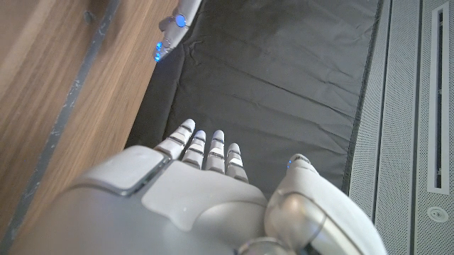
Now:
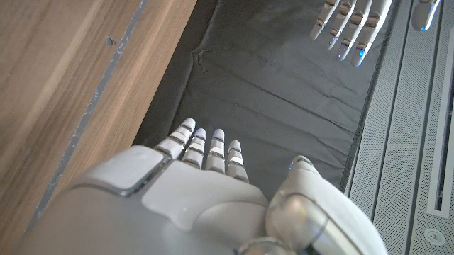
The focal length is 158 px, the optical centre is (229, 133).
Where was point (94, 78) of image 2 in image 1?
[73, 61]
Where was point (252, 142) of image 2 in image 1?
[252, 135]
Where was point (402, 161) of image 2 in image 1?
[398, 143]
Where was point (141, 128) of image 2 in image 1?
[134, 127]
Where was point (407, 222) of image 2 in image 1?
[409, 203]
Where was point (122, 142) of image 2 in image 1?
[113, 144]
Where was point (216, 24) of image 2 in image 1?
[206, 14]
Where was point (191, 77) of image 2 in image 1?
[183, 71]
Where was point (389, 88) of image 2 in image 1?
[379, 73]
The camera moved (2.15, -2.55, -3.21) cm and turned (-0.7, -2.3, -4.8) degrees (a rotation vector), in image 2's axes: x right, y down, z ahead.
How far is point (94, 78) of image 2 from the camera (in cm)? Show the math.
Same point in image 1: (73, 61)
Lens distortion: small, but non-square pixels can throw off triangulation
Depth by eye ≈ 23.8 cm
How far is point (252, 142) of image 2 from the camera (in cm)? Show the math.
Same point in image 1: (252, 135)
Lens distortion: small
Corrected for the turn = (252, 135) rotated by (0.7, 2.3, 4.8) degrees = (258, 135)
Disparity in y = 135 - 142 = -7 px, too small to triangulate
Depth by eye ≈ 59.5 cm
